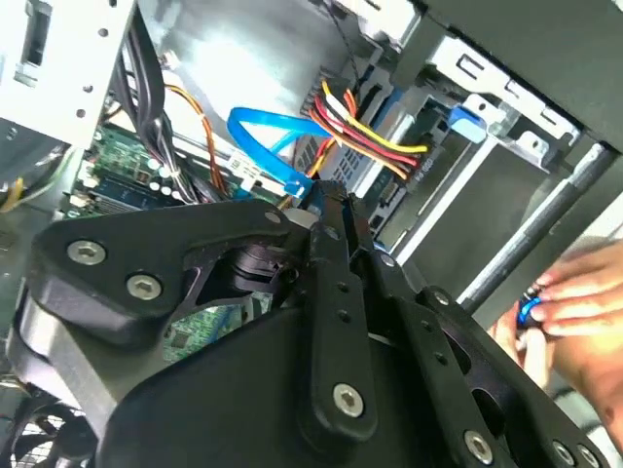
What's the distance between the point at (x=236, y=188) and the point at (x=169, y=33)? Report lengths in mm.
~117 millimeters
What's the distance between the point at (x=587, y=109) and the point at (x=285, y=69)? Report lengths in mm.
~204 millimeters
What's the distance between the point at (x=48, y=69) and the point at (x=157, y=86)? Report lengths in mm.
~49 millimeters
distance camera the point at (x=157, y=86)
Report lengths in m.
~0.174 meters
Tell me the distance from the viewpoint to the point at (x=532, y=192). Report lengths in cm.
~19.8 centimeters
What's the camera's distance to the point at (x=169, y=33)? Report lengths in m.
~0.269 meters
